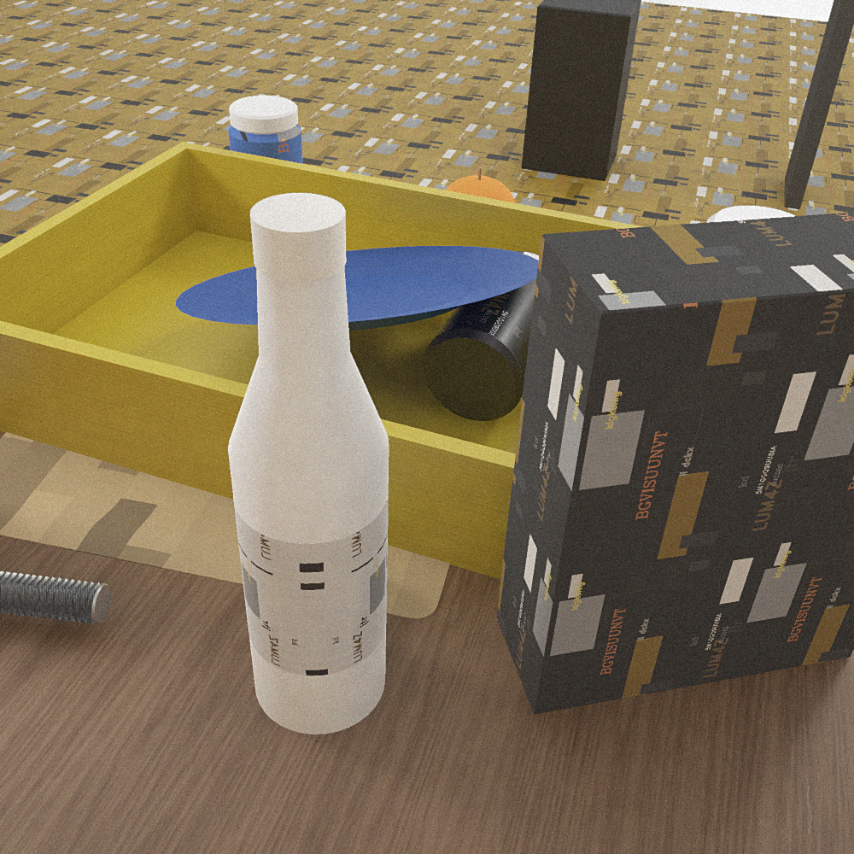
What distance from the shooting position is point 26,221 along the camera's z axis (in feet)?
7.766

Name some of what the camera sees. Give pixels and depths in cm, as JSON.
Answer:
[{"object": "plate", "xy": [382, 284], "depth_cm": 64.0}, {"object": "box", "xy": [683, 459], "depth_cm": 34.9}]

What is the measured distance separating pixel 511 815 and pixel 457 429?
25.9cm

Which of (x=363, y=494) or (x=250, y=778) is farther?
(x=250, y=778)

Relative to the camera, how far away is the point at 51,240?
0.639 meters

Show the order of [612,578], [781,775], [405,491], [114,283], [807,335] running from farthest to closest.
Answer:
[114,283], [405,491], [781,775], [612,578], [807,335]

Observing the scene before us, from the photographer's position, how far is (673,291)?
1.028ft

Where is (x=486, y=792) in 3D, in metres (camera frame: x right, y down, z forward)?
(0.025, 0.153, 0.393)

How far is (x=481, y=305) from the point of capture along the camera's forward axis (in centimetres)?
58.6

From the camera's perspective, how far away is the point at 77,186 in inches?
100.49

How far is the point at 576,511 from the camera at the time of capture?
35.2 cm

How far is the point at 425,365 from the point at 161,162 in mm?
307

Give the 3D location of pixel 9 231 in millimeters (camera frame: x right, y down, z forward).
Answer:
(-1029, -483, 2321)

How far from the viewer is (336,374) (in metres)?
0.323

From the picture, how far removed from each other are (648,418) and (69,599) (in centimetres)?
28.1

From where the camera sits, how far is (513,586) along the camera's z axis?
0.433 m

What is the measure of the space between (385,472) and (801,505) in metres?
0.170

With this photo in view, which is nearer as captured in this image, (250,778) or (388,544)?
(250,778)
